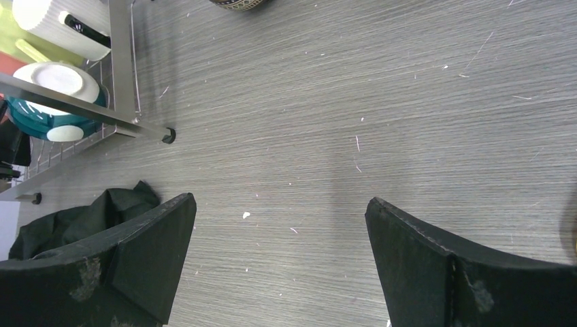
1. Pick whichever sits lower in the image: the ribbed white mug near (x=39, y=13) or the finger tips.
the finger tips
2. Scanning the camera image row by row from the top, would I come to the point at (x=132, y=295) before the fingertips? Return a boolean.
false
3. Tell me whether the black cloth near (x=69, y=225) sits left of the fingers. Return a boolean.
true
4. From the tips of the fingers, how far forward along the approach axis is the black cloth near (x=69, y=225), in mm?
128
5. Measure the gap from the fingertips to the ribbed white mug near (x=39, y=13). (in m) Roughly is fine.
0.43
